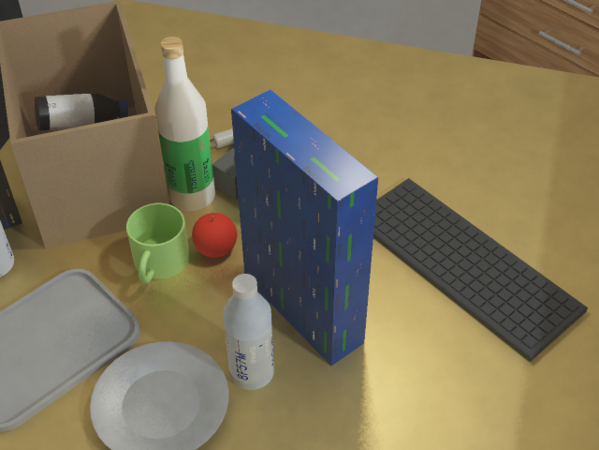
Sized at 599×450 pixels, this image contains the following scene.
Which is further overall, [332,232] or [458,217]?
[458,217]

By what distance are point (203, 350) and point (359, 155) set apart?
1.528 ft

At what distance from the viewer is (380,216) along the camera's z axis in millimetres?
1392

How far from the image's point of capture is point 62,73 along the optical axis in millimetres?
1500

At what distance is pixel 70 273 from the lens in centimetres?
132.6

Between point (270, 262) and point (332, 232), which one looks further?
point (270, 262)

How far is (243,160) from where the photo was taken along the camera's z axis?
1131 mm

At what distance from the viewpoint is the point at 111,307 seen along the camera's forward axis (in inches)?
50.80

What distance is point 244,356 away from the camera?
1.140m

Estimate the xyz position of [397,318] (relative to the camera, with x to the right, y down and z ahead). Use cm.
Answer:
(14.2, 13.5, 127.9)

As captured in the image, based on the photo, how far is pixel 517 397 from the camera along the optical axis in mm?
1189

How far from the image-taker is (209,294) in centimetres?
130.9

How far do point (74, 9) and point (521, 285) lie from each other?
2.718 feet

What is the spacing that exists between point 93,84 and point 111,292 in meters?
0.426

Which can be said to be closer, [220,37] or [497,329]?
[497,329]

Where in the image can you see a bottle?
[248, 335]

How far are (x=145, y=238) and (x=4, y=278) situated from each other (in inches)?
8.63

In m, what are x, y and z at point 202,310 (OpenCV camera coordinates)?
(-0.142, 0.125, 1.290)
